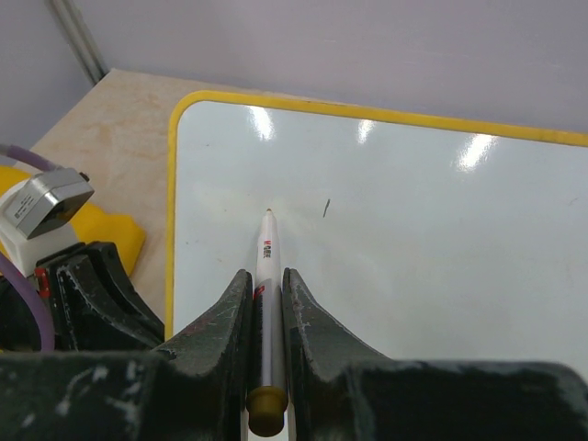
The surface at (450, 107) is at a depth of 56 centimetres.
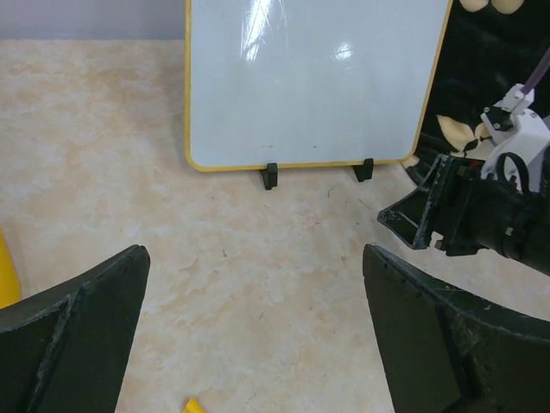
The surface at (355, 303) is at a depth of 45 centimetres.
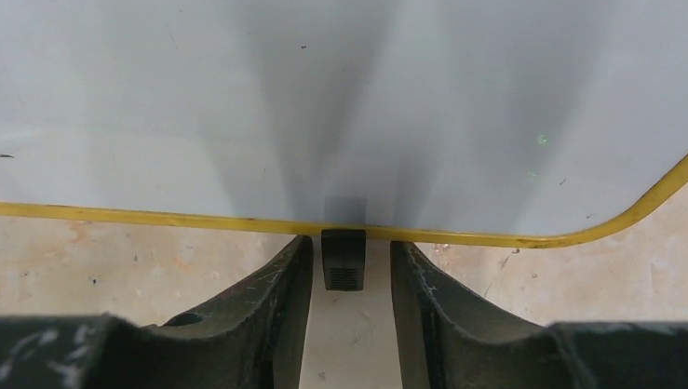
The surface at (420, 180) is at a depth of 10 centimetres.
